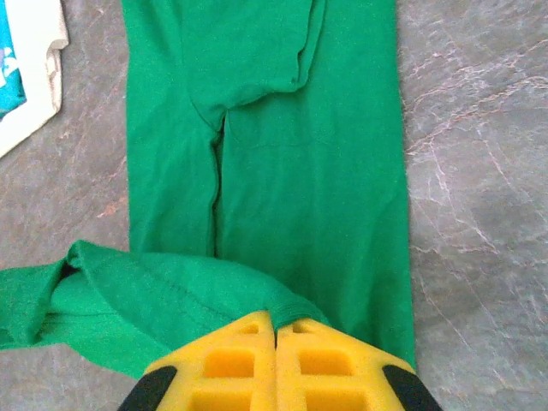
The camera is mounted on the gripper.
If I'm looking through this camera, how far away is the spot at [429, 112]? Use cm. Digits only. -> 16.9
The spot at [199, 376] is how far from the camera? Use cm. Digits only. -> 6.2
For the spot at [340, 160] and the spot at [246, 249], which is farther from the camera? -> spot at [246, 249]
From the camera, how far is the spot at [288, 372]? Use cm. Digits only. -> 6.1
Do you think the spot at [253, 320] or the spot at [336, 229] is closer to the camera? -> spot at [253, 320]
